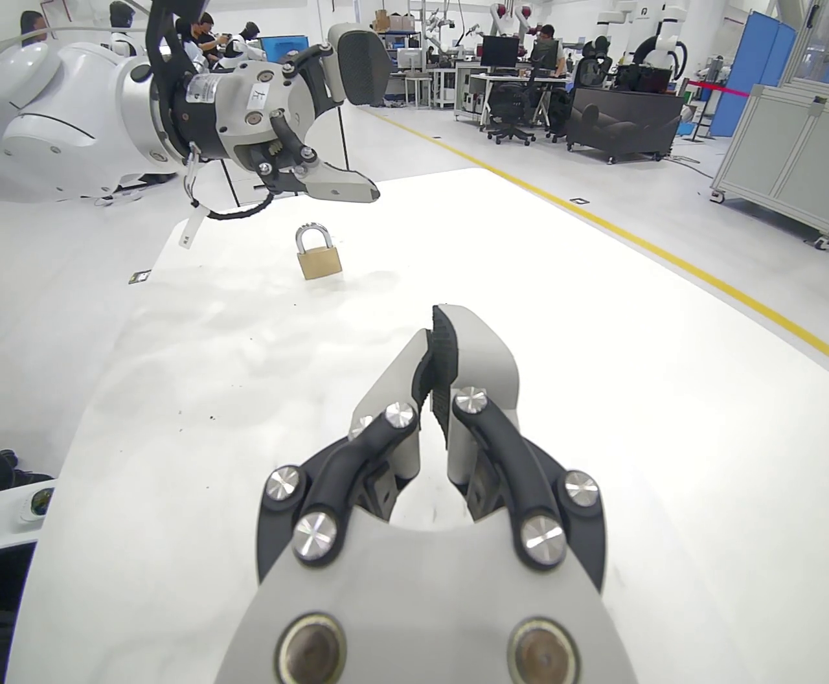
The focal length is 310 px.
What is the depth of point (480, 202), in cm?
53.3
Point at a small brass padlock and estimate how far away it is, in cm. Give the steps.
Pixel: (318, 262)
Opposite edges: (297, 255), (332, 245)
Apparent size = √((332 - 297)² + (255 - 245)²) = 36 px
Real size ≈ 4.2 cm
Distance = focal length × real size / apparent size = 310 × 4.2 / 36 = 36.2 cm
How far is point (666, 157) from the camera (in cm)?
353.7
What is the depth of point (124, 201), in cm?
286.2
